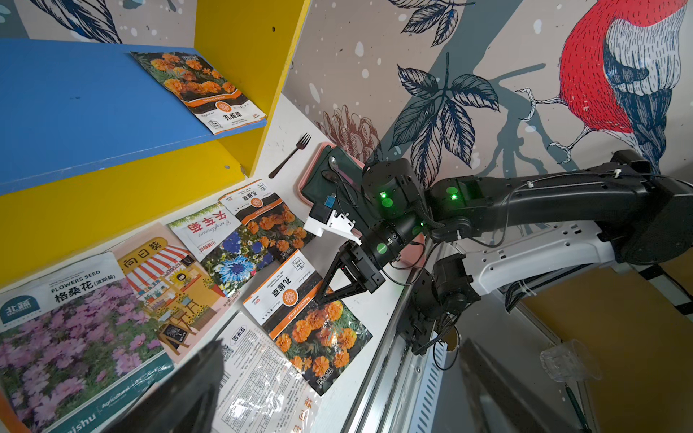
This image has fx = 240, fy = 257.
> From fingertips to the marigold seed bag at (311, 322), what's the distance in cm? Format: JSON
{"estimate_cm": 33.2}
